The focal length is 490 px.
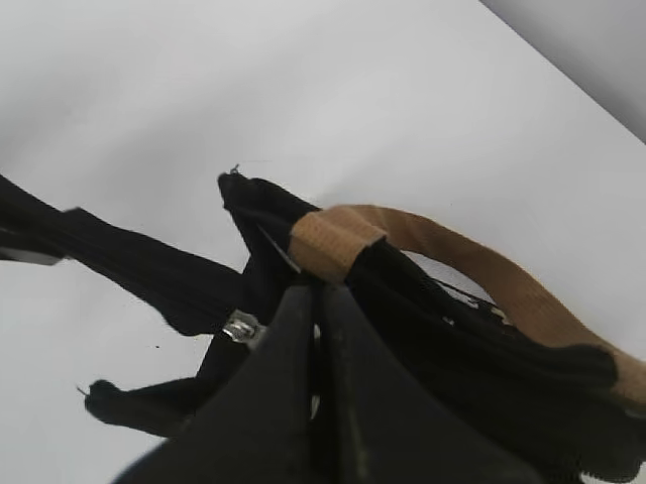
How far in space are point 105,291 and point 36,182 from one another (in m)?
0.107

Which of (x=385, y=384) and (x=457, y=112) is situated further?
(x=457, y=112)

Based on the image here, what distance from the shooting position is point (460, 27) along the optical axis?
413 mm

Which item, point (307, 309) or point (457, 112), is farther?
point (457, 112)

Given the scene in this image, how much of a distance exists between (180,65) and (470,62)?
0.779ft

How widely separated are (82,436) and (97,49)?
11.82 inches

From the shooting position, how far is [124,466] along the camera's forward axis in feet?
1.109

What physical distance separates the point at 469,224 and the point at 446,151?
60 millimetres

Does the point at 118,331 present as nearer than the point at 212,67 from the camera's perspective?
Yes

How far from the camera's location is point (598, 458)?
0.166 m

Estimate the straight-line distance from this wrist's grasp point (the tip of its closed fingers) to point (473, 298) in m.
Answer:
0.247

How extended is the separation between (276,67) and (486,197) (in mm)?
198

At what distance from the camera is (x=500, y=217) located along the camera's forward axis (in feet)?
1.213

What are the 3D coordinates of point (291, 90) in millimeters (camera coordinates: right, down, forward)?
(-28, -109, 404)

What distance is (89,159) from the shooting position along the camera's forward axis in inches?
15.41

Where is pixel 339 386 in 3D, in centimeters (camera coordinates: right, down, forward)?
(0.2, 2.6, 7.8)

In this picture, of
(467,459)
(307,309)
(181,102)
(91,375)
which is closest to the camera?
(467,459)

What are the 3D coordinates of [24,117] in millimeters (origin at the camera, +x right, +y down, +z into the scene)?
(-243, -86, 403)

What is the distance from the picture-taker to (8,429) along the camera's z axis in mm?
346

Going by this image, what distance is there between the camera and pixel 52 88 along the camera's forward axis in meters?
0.408

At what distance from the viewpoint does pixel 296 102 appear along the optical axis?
40.1 centimetres

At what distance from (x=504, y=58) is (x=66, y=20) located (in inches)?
14.46

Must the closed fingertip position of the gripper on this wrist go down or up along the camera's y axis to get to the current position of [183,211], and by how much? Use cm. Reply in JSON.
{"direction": "up", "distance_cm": 3.5}

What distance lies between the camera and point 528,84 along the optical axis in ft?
1.301

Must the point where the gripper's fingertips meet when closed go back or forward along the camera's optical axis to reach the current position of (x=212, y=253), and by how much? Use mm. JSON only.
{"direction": "forward", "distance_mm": 249}

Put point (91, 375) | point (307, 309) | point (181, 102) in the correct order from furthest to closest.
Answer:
1. point (181, 102)
2. point (91, 375)
3. point (307, 309)

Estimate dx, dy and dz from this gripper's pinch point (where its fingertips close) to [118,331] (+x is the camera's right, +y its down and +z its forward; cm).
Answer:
(-14.7, 5.2, 23.7)
